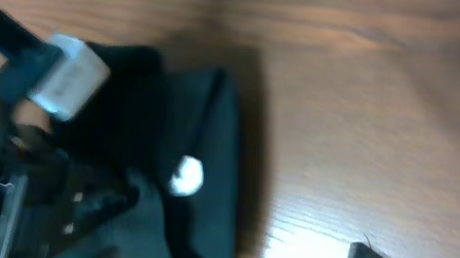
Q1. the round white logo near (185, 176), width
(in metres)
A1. about 0.023 metres

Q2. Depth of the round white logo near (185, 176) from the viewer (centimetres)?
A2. about 26.6 centimetres

